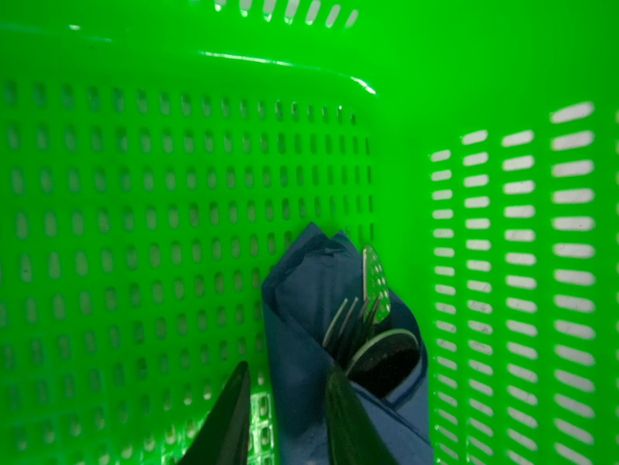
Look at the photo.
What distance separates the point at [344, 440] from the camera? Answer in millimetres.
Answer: The depth is 66 mm.
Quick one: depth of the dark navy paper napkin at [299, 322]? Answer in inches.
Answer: Maybe 4.0 in.
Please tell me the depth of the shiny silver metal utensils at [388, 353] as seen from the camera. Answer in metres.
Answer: Maybe 0.102 m.
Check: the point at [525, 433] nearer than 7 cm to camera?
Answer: no
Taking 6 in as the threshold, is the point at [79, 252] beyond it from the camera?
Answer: no
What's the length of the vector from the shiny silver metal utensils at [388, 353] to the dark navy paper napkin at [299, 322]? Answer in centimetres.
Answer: Roughly 3.6 cm.
